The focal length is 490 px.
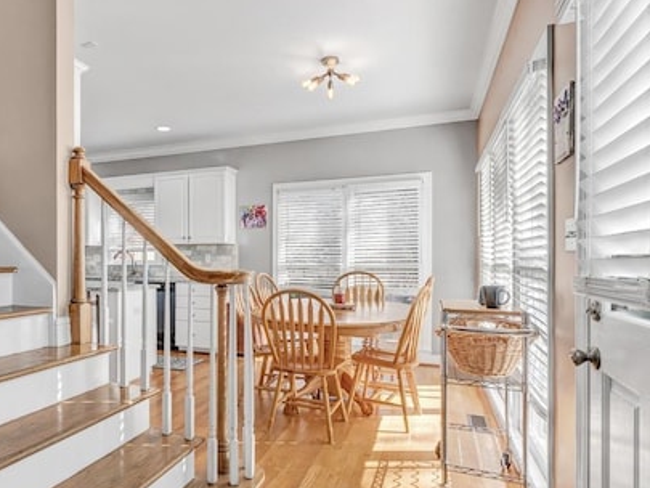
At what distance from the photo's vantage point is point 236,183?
5.86m

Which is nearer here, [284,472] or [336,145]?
[284,472]

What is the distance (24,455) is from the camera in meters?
1.34

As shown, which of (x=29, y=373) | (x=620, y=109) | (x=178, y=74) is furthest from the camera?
(x=178, y=74)

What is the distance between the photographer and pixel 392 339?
5.34 metres

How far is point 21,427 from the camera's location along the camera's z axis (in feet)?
5.01

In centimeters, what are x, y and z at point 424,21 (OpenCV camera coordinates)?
(60, -138, 317)

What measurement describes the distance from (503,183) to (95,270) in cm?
448

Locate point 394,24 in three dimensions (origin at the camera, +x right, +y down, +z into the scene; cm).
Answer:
(42, -138, 319)

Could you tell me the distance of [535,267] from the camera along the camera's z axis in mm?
2500

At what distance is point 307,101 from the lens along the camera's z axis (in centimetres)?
462

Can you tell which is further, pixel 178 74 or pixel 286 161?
pixel 286 161

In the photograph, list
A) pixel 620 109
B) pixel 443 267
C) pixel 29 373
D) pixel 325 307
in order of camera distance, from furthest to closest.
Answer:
pixel 443 267
pixel 325 307
pixel 29 373
pixel 620 109

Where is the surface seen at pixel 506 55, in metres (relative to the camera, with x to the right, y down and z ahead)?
(1.12, -1.18, 3.26)

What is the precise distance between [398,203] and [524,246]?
8.51 feet

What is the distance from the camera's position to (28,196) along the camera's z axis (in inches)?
86.6

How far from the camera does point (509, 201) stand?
319 cm

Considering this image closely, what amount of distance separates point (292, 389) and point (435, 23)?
249 cm

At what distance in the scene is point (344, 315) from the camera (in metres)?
3.42

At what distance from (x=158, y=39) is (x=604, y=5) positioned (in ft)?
8.90

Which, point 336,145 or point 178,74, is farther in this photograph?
point 336,145

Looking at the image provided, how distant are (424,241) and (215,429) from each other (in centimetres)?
363

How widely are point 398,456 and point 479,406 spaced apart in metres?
1.22
